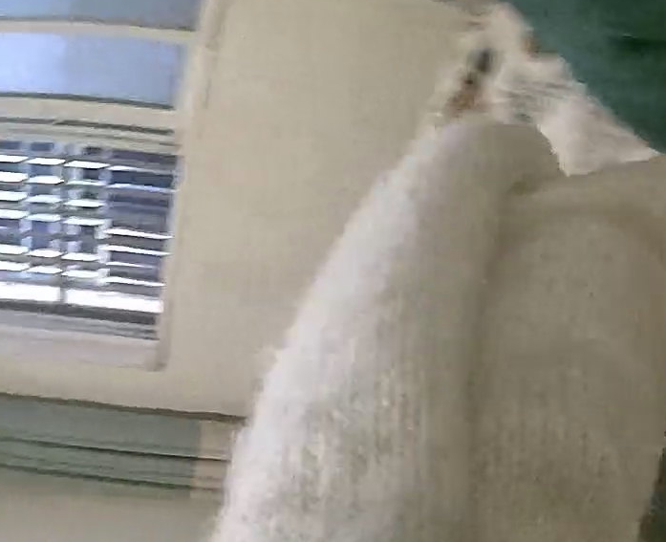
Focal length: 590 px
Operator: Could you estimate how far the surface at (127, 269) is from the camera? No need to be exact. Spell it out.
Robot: one hundred eighty-four centimetres
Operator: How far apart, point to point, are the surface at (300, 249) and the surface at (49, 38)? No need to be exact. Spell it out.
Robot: ninety-one centimetres
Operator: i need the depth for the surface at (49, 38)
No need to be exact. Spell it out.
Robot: one hundred thirty-two centimetres
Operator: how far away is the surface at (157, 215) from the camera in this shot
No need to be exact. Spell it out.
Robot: one hundred seventy-two centimetres
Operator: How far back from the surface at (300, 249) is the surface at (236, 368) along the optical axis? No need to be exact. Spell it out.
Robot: twenty-seven centimetres
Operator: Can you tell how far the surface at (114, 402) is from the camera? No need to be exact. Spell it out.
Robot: one hundred ninety-two centimetres
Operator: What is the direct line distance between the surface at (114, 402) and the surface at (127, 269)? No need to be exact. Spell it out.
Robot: forty-eight centimetres
